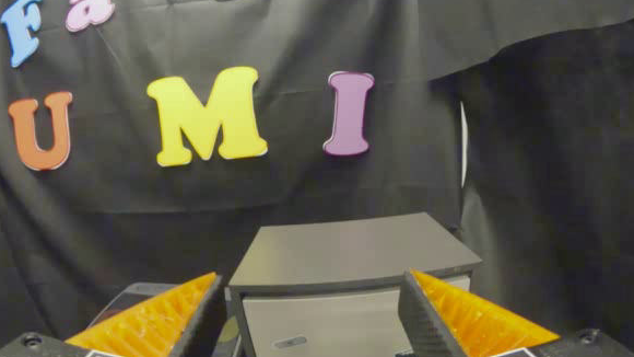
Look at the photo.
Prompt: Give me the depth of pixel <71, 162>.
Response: 1.036 m

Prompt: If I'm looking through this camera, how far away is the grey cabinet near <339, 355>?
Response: 0.539 m

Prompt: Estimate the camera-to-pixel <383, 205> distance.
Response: 1.158 m

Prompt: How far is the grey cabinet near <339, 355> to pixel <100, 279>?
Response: 1.049 m

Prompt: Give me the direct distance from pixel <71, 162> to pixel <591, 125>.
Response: 1.516 m

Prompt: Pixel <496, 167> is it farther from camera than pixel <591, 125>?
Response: yes

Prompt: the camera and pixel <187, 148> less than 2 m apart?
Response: yes

